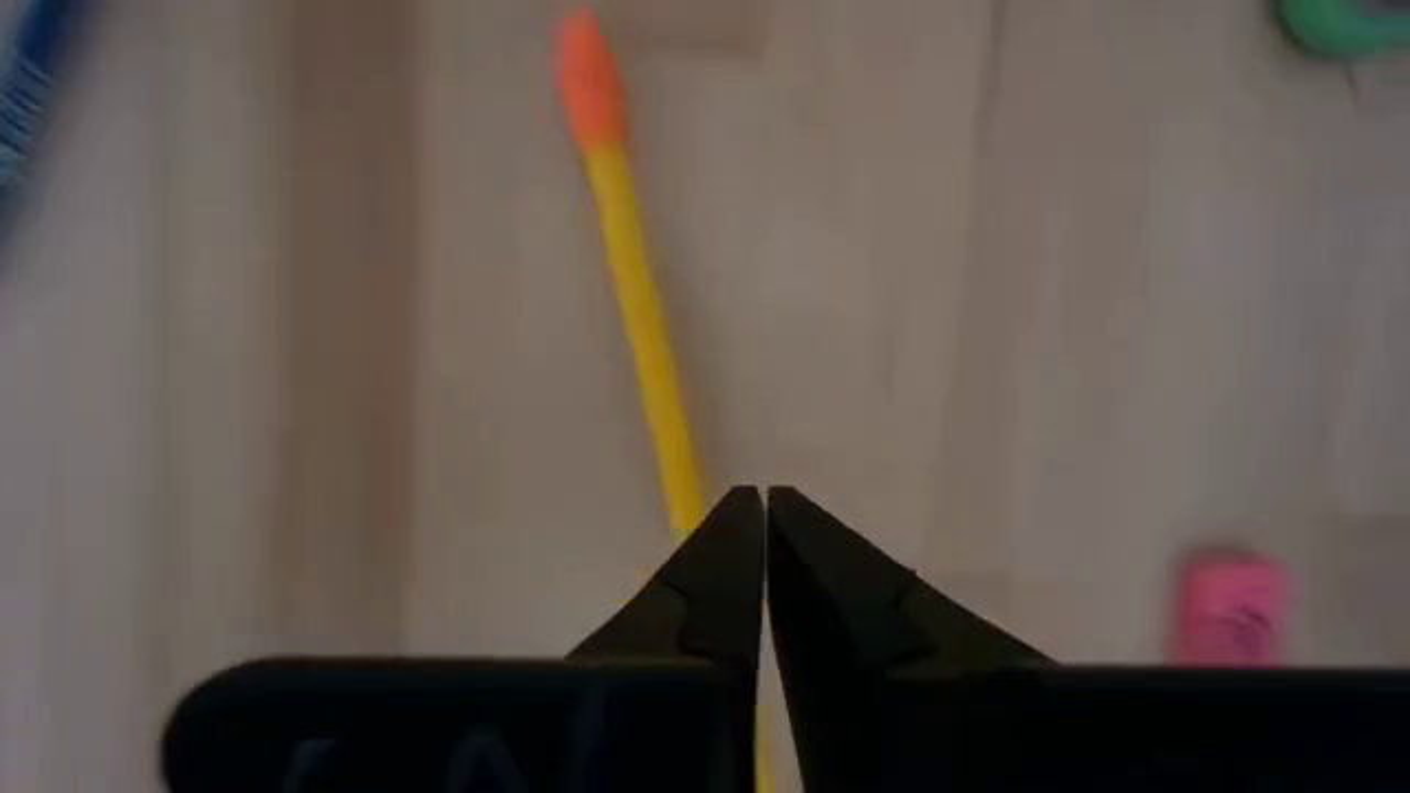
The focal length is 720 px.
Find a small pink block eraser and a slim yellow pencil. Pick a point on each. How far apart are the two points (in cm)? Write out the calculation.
Small pink block eraser: pixel (1230, 606), depth ~ 16.2 cm
Slim yellow pencil: pixel (640, 320), depth ~ 14.4 cm
Offset in the image plane ~ 14.8 cm
Depth offset = 16.2 - 14.4 = 1.8 cm
Straight-line distance = sqrt(offset in the image plane**2 + depth offset**2) = sqrt(14.8**2 + 1.8**2) = 14.9 cm
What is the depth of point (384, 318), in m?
0.144
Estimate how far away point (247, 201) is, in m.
0.139
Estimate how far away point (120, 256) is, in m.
0.139
